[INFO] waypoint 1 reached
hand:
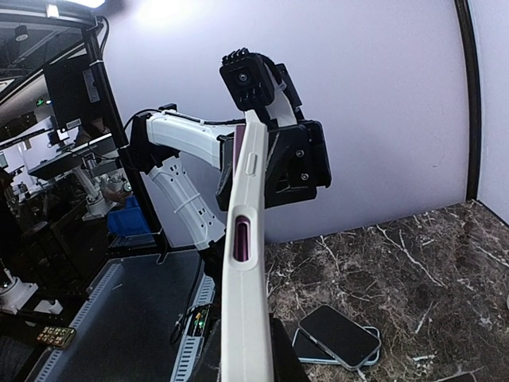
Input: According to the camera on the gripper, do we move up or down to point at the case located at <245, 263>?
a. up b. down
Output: a
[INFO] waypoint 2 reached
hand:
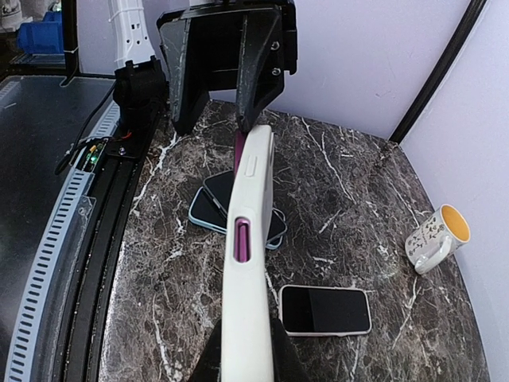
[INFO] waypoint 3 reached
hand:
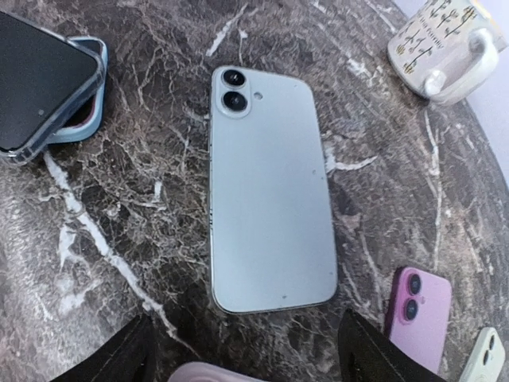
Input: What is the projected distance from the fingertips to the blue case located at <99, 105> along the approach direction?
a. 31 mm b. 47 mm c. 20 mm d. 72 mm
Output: d
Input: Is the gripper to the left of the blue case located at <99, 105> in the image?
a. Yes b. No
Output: b
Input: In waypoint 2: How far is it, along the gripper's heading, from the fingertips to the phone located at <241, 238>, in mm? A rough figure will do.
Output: 7 mm.
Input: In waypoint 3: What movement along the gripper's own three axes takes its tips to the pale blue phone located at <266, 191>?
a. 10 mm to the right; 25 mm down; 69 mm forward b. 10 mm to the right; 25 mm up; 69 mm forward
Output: b
